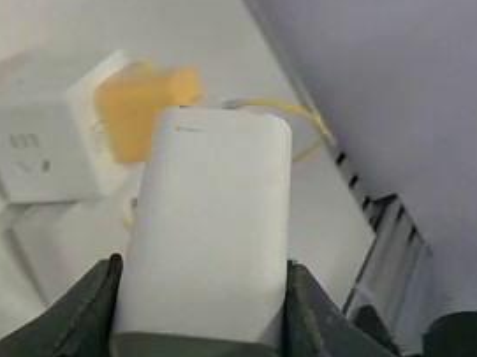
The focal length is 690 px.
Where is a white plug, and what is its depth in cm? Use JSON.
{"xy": [198, 312], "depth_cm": 12.1}
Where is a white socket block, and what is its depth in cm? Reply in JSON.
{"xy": [37, 123], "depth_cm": 32.5}
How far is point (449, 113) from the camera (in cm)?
71.3
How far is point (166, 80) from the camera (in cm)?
32.0
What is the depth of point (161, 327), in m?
0.12
